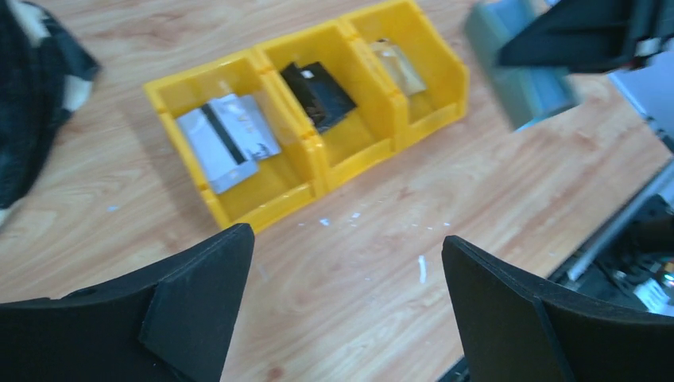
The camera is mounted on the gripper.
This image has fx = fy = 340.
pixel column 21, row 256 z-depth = 33.1 centimeters.
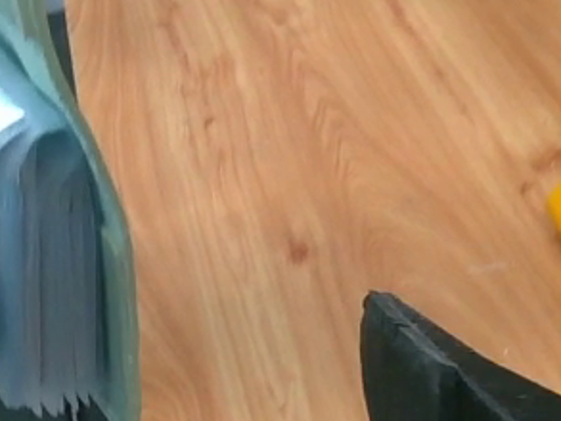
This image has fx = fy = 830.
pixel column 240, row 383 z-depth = 42.8 centimeters.
